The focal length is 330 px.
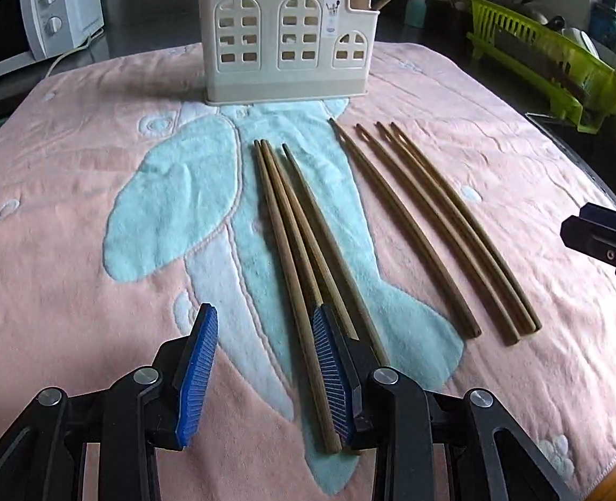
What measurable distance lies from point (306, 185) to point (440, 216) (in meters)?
0.105

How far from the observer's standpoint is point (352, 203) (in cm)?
23.9

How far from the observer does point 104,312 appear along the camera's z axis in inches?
6.21

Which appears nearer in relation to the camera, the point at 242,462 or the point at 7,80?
the point at 242,462

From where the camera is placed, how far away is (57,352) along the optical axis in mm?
136

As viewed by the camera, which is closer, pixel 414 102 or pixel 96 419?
pixel 96 419

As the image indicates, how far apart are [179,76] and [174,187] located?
0.795 ft

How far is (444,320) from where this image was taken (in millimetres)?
184

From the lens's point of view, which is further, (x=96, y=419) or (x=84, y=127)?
(x=84, y=127)

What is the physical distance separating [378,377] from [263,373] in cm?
8.9

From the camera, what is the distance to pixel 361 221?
228 mm

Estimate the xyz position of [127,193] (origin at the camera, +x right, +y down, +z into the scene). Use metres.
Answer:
(-0.136, -0.043, 0.219)

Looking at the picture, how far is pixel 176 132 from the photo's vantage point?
0.912ft

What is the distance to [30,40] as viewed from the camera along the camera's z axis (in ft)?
1.389

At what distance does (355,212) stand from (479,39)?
818 mm

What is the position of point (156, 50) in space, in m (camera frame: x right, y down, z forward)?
(-0.259, -0.353, 0.457)

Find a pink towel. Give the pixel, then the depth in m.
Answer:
(49,227), 0.188 m

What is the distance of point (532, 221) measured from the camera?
25.2 cm
